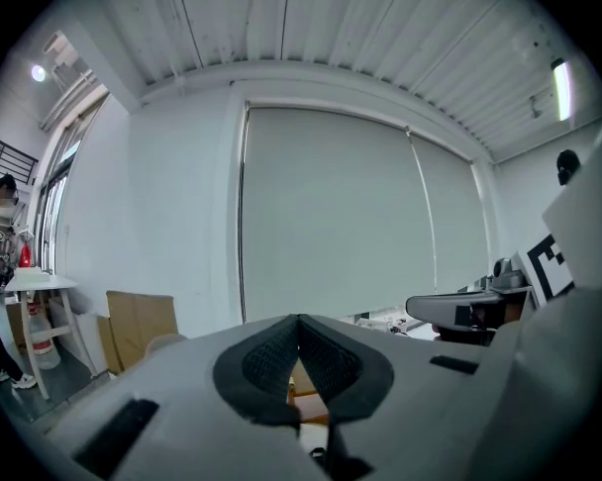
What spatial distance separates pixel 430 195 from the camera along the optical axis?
4.150 feet

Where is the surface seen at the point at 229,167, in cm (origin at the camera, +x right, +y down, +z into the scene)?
(-42.7, -43.7, 78.8)

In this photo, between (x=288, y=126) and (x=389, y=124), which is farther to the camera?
(x=389, y=124)

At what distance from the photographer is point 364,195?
3.682 ft

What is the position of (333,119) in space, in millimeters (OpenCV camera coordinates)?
(308, -1144, 1168)

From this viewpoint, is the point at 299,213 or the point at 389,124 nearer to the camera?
the point at 299,213

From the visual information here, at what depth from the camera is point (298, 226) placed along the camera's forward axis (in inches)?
40.37

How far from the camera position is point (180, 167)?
2.467 feet

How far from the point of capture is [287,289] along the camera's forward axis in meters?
0.974

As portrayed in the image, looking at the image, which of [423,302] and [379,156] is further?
[379,156]

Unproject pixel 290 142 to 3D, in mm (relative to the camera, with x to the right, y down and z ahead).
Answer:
(-81, -801, 1082)

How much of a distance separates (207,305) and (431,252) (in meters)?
1.855

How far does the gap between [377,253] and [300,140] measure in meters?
1.107

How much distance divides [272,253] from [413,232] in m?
1.224

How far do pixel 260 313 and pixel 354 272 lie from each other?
72.5cm

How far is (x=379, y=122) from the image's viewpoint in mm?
1240

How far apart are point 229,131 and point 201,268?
2.944 ft

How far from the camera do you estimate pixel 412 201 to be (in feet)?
3.932

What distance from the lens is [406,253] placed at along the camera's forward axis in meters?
1.133

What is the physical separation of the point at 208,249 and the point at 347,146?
132.0 cm

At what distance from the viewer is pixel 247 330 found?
77 mm

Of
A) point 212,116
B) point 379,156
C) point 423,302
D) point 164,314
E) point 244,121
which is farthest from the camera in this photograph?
point 379,156

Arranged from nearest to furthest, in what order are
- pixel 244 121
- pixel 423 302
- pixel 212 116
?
pixel 423 302, pixel 212 116, pixel 244 121
